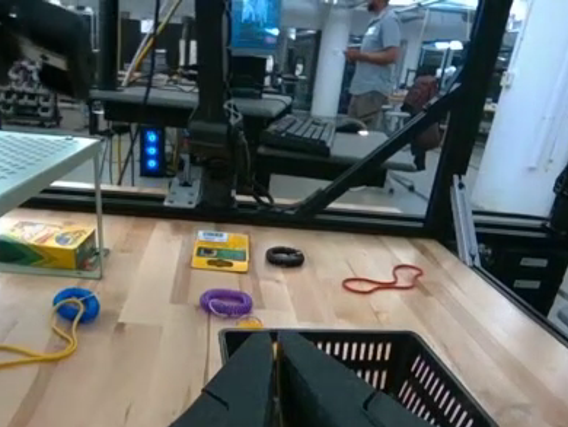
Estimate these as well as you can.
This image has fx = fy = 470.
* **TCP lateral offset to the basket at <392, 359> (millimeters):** right 115
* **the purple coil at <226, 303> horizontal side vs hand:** left
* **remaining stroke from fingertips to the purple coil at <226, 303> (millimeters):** 360
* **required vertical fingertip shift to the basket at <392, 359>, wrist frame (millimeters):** down 140
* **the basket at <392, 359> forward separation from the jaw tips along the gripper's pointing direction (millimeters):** 229
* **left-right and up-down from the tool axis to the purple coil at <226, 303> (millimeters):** left 18, down 152
